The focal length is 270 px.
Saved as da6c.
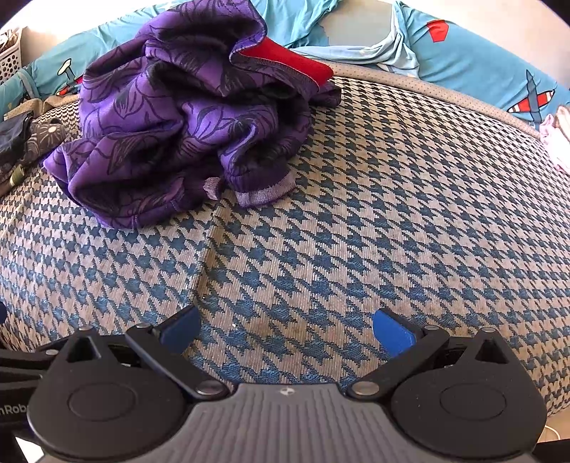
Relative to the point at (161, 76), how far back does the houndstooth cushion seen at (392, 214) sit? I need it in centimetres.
Around 5.7 cm.
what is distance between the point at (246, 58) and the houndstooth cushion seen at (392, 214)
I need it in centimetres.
Around 19.1 cm.
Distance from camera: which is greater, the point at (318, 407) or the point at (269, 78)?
The point at (269, 78).
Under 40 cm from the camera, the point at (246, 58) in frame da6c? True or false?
True.
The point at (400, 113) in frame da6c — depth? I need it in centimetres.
Around 33.2 cm.
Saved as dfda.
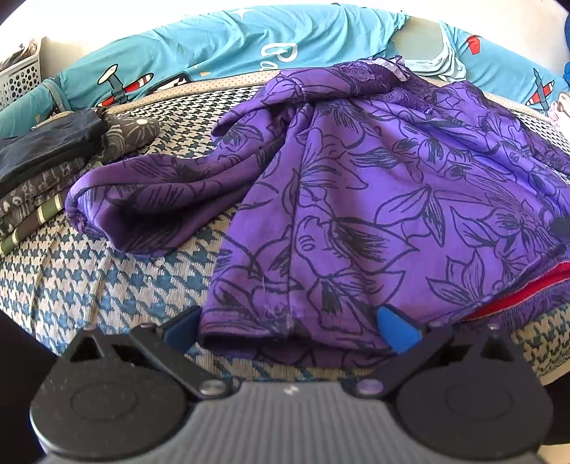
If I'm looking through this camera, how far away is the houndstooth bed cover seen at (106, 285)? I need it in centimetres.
Around 16.7 cm.
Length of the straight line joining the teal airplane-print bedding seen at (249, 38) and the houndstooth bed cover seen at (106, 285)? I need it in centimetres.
Around 50.3 cm.
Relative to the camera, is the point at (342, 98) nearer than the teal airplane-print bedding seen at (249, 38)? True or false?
True.
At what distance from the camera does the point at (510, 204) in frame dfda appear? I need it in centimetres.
Around 18.3 cm.
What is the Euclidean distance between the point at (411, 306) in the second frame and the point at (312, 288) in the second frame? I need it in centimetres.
Around 6.4 cm.
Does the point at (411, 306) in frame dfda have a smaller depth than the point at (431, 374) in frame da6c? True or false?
False.
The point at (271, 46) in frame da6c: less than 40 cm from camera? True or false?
True.
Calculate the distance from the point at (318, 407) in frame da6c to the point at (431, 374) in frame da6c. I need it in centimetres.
Around 3.1 cm.
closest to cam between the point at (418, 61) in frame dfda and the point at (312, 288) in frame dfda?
The point at (312, 288) in frame dfda.
